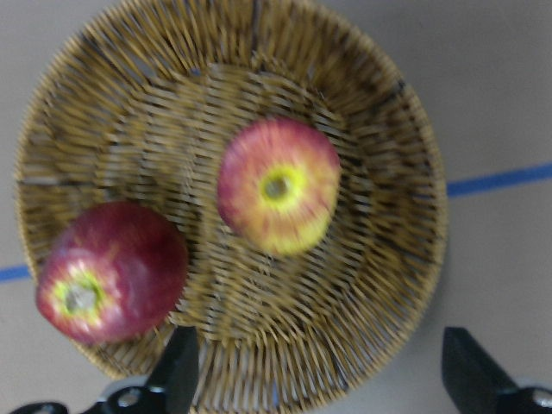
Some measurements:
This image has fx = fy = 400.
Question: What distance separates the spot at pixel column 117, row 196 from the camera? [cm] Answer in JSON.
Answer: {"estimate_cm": 26.5}

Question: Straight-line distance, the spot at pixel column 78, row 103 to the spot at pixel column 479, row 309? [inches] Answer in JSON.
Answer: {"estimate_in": 11.4}

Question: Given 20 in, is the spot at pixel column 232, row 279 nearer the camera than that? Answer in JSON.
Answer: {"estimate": true}

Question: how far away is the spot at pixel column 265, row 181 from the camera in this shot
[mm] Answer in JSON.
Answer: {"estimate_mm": 198}

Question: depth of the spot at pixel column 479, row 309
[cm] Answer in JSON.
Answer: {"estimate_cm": 27.4}

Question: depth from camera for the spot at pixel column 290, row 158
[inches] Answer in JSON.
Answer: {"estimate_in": 7.7}

